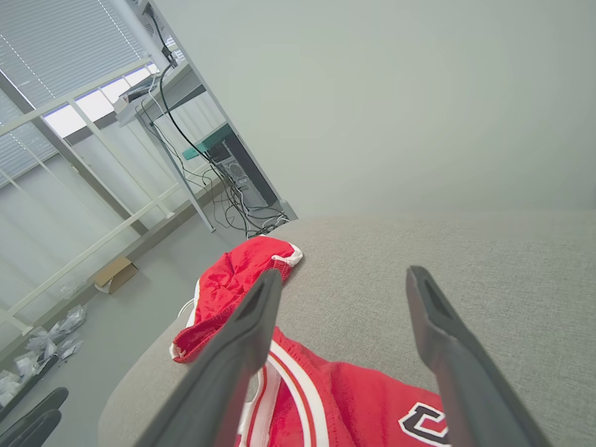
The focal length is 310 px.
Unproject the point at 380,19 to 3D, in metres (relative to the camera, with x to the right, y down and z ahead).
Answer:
(0.143, -0.358, 0.526)

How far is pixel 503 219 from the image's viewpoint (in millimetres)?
339

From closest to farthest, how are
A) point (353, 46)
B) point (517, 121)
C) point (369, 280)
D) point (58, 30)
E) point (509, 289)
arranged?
point (509, 289), point (369, 280), point (517, 121), point (353, 46), point (58, 30)

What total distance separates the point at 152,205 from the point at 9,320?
3.096 feet

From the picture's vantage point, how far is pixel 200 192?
1880 mm

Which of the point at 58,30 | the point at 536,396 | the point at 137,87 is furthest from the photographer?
the point at 58,30

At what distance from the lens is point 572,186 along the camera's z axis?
19.03 inches

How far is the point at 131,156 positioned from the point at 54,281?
0.830 metres

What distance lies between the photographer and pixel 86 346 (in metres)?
1.573

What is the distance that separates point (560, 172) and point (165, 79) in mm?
1102

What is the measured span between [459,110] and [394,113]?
129 mm

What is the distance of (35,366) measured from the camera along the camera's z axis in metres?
1.614

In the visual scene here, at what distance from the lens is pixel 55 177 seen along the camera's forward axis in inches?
73.16

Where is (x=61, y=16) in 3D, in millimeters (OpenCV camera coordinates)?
(-1271, -1118, 1775)

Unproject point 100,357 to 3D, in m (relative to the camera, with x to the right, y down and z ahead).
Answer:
(-0.829, 0.568, 1.413)

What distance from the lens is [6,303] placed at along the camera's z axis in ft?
5.979

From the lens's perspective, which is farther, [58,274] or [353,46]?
[58,274]

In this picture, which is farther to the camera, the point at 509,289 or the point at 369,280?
the point at 369,280

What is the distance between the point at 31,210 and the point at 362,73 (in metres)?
2.009

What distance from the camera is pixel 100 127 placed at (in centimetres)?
193.8

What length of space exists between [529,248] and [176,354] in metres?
0.423

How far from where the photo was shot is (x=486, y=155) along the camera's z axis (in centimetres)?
55.2

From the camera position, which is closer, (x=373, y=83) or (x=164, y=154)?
(x=373, y=83)
